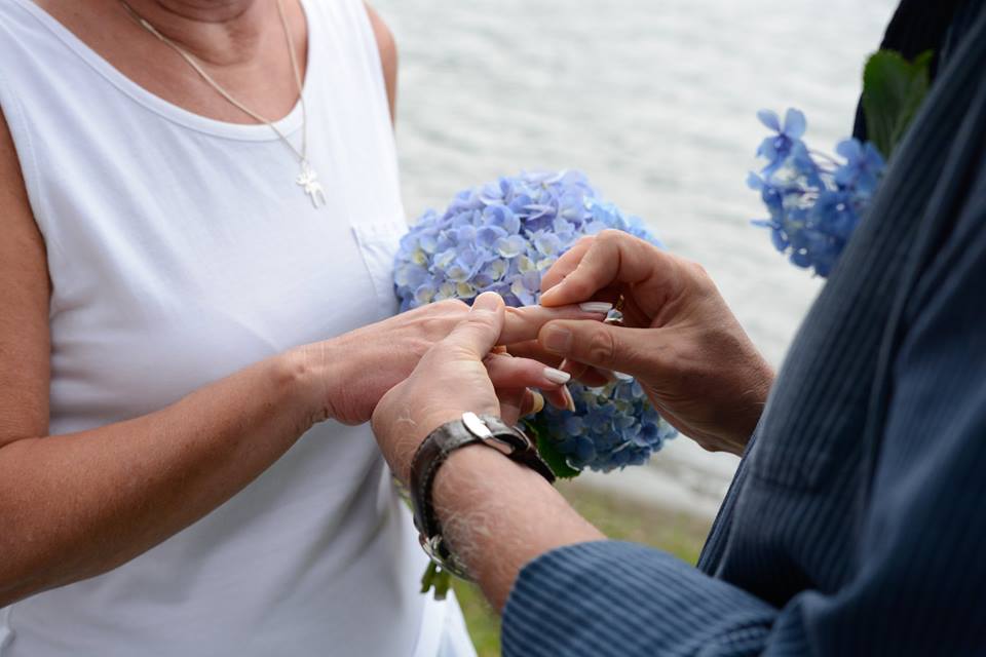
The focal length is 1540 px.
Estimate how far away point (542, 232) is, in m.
1.063
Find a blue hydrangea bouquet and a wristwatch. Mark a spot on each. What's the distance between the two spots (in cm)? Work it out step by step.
Blue hydrangea bouquet: at (514, 270), depth: about 105.7 cm
Wristwatch: at (437, 458), depth: about 80.9 cm
Gap across the image: about 11.7 cm
Depth gap = 105.7 - 80.9 = 24.8 cm
Total distance = sqrt(gap across the image^2 + depth gap^2) = sqrt(11.7^2 + 24.8^2) = 27.4 cm
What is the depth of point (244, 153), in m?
1.080
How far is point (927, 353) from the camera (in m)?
0.666
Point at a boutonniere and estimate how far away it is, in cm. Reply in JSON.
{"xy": [840, 178], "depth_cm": 74.5}
